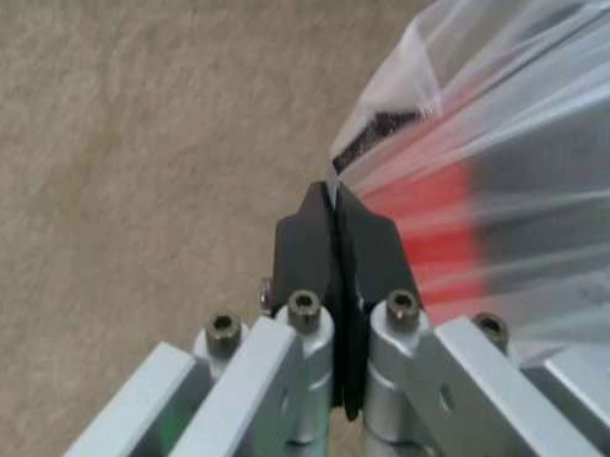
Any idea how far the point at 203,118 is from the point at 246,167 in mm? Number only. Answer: 67
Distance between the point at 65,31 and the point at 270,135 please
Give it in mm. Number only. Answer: 255
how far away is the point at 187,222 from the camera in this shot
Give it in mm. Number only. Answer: 438
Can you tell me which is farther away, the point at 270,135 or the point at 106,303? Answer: point at 270,135
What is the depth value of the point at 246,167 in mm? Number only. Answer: 460
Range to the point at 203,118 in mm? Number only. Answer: 460
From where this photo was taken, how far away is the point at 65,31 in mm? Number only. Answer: 447
